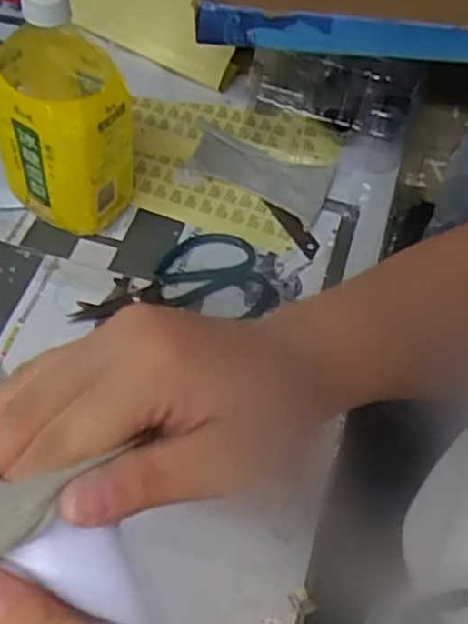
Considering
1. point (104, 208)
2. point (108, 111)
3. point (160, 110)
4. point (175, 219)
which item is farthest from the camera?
point (160, 110)

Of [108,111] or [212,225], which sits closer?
[108,111]

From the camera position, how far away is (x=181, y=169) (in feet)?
2.013

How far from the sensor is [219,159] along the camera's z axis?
2.024 ft

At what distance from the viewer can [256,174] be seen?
60.7cm

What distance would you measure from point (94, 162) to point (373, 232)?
9.00 inches

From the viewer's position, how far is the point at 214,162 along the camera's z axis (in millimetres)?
614

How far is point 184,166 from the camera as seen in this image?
615mm

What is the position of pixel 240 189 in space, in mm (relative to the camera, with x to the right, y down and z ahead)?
(6, -112, 602)

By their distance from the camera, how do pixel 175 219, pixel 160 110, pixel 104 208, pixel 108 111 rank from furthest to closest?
pixel 160 110
pixel 175 219
pixel 104 208
pixel 108 111

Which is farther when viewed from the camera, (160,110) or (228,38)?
(160,110)

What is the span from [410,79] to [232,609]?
0.445 m

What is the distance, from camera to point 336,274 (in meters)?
0.559

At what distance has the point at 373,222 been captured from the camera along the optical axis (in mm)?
556

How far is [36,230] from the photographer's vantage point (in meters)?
0.570

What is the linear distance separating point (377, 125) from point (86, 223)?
270mm

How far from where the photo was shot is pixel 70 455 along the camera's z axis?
0.175m

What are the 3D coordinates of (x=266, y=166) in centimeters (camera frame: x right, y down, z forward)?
(3.0, -13.5, 61.1)

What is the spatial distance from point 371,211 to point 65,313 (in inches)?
10.77

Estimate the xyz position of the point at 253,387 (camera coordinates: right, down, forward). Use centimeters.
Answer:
(0.6, 2.3, 19.8)

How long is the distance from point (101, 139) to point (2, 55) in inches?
4.26

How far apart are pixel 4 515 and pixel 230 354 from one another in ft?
0.259

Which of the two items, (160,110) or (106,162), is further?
(160,110)
